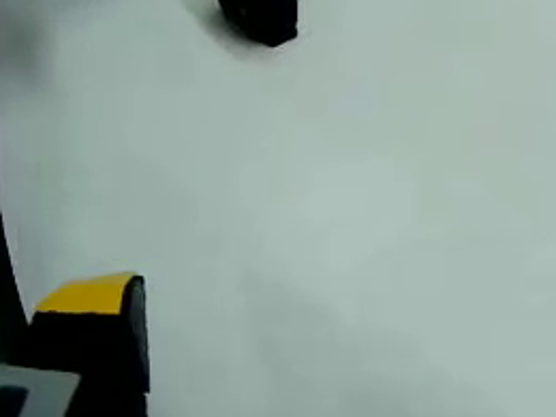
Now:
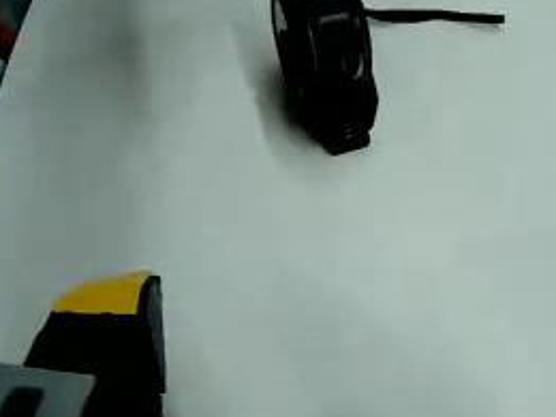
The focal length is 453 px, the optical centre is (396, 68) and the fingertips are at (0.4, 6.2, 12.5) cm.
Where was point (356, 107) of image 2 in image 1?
[282, 11]
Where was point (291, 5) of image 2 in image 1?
out of view
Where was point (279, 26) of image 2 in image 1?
out of view
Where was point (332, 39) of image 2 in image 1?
out of view
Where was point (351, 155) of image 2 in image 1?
[286, 45]
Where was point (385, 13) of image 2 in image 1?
out of view
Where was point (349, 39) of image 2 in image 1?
out of view
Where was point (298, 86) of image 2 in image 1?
[239, 8]
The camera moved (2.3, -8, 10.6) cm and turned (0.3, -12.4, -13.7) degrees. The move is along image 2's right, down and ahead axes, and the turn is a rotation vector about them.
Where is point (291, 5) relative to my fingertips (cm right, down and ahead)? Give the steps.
Same point in image 1: out of view, so can't triangulate
Depth ~ 24.1 cm
Right of the camera ~ -5.7 cm
Down from the camera ~ -3.5 cm
From the fingertips = (right, down, depth) - fingertips = (-5.7, -3.5, 24.1) - (0.4, 6.2, 12.5) = (-6.1, -9.7, 11.6) cm
Between the fingers? no
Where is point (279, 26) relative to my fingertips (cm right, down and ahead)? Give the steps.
Same point in image 1: out of view, so can't triangulate
Depth ~ 27.2 cm
Right of the camera ~ -7.2 cm
Down from the camera ~ -2.6 cm
From the fingertips = (right, down, depth) - fingertips = (-7.2, -2.6, 27.2) - (0.4, 6.2, 12.5) = (-7.6, -8.8, 14.7) cm
Between the fingers? no
